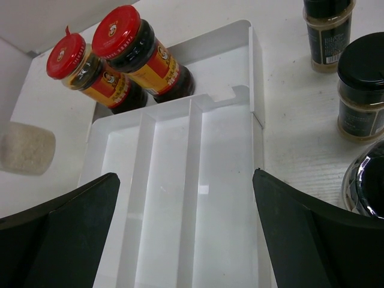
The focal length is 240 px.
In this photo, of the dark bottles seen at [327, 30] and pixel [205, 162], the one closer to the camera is the dark bottles seen at [327, 30].
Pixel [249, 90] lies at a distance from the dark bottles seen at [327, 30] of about 9 cm.
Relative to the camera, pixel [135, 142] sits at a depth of 37 cm.
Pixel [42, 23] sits 64 cm from the camera.
